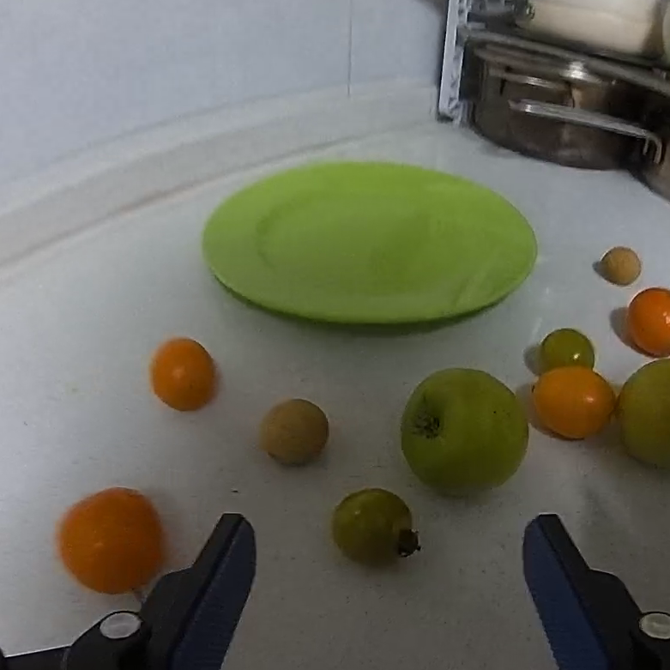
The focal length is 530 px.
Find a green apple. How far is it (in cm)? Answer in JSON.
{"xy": [464, 432], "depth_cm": 19.0}
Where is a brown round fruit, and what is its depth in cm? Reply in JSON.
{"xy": [294, 432], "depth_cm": 21.3}
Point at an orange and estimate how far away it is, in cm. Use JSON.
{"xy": [110, 540], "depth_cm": 15.5}
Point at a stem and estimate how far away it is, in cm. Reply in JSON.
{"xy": [407, 543], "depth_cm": 18.0}
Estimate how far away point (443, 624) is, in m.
0.176
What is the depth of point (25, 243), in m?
0.344
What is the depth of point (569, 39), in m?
0.431
